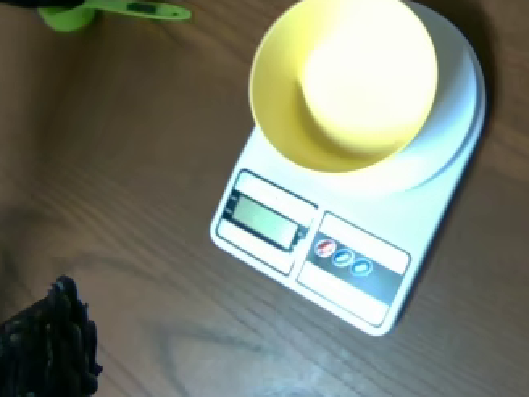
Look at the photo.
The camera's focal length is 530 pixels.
If only the right half of the picture were kept, would the part of the yellow bowl near (x=345, y=58) be cropped out?
Answer: no
Would the yellow bowl near (x=345, y=58) be cut away before the middle if you cropped the photo bit by bit from its right side?
Answer: yes
